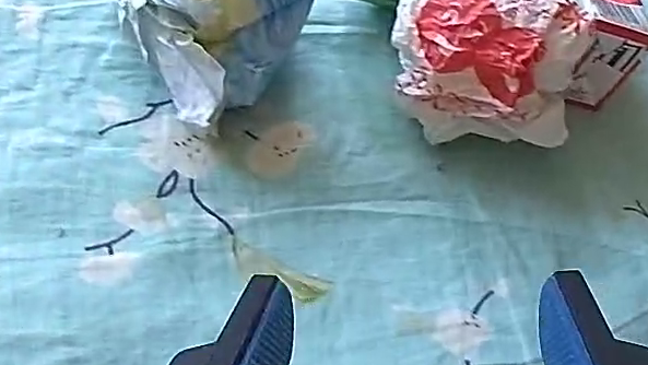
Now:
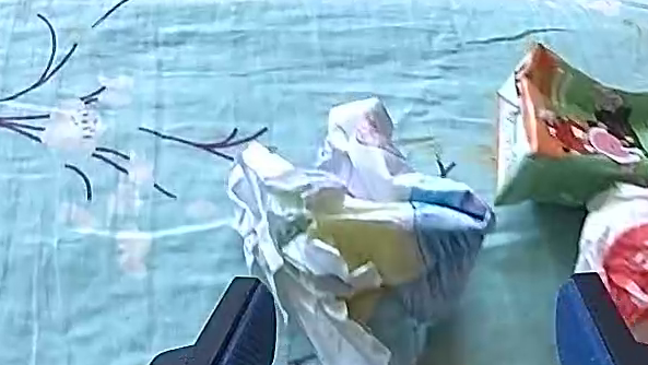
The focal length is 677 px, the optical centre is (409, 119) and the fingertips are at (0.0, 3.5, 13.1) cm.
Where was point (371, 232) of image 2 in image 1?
out of view
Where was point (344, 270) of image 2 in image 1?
[192, 1]
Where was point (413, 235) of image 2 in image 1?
out of view
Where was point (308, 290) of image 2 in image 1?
[163, 24]
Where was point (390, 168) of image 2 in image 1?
out of view
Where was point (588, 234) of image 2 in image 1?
[404, 0]
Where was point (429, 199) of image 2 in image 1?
out of view
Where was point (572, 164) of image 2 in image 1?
out of view
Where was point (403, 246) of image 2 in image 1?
out of view
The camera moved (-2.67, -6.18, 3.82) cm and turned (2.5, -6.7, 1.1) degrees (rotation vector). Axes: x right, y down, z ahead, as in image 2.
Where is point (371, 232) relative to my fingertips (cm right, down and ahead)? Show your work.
Same point in image 1: out of view, so can't triangulate
Estimated depth ≈ 16.4 cm
Right of the camera = (x − centre x) × depth / focal length = (371 − 409) × 16.4 / 677 = -0.9 cm
Down from the camera = (y − centre y) × depth / focal length = (232 − 119) × 16.4 / 677 = 2.7 cm
From the fingertips = (right, down, depth) − fingertips = (-0.9, 2.7, 16.4) − (0.0, 3.5, 13.1) = (-0.9, -0.8, 3.3) cm
Would the fingertips close on that exact spot? no
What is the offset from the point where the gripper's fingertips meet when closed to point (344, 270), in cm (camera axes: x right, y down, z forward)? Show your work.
Same point in image 1: (192, 1)
Lens distortion: small
Corrected for the turn = (192, 1) rotated by (-2.5, 6.7, -1.1) degrees = (276, 38)
Parallax in y = 38 − 270 = -232 px
Pixels from centre = 38 − 119 = -81 px
Depth = (focal length × move down − pixels from centre × move ahead) / parallax = (677 × (-6.18) − (-81) × 3.82) / (-232) = (-4183.86 − (-309.42)) / (-232) = -3874.44 / (-232) = 16.7 cm
Right of the camera = (x − centre x) × depth / focal length = (344 − 409) × 16.7 / 677 = -1.6 cm
Down from the camera = (y − centre y) × depth / focal length = (270 − 119) × 16.7 / 677 = 3.7 cm
From the fingertips = (right, down, depth) − fingertips = (-1.6, 3.7, 16.7) − (0.0, 3.5, 13.1) = (-1.6, 0.2, 3.6) cm
Would the fingertips close on that exact spot? no
